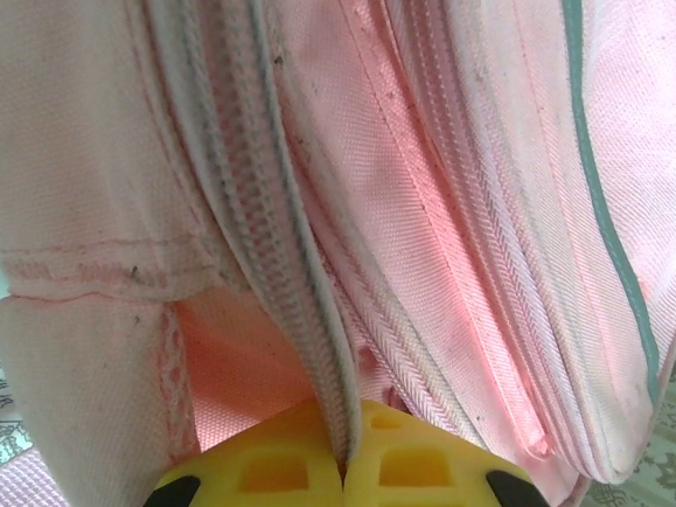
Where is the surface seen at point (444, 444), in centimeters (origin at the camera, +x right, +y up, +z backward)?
(1.7, -3.0, -7.1)

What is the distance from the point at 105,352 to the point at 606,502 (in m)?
0.77

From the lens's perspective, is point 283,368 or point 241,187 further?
point 283,368

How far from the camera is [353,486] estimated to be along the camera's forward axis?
6.1 cm

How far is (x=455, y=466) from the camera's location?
0.213 ft

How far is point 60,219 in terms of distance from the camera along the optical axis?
7.2 cm

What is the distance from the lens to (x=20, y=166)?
0.234 feet

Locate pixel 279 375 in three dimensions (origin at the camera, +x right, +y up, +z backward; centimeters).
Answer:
(-1.1, -2.3, -8.6)

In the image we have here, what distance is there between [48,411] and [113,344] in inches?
0.66

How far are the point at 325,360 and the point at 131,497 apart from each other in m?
0.04

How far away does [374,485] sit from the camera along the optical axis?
6.1cm

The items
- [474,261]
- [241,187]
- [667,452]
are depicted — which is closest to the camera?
[241,187]

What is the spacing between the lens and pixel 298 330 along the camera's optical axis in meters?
0.07

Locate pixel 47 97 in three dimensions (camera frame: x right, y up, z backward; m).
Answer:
(-0.044, 0.023, -0.067)

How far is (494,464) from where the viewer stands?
6.6 centimetres

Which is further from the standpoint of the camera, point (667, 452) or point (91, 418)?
point (667, 452)

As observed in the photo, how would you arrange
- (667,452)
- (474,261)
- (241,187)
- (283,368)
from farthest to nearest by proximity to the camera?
(667,452) → (474,261) → (283,368) → (241,187)

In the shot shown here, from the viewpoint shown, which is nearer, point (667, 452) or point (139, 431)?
point (139, 431)

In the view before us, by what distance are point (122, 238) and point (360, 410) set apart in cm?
4.7

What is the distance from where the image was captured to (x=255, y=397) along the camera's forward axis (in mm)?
87

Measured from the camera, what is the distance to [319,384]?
2.87 inches
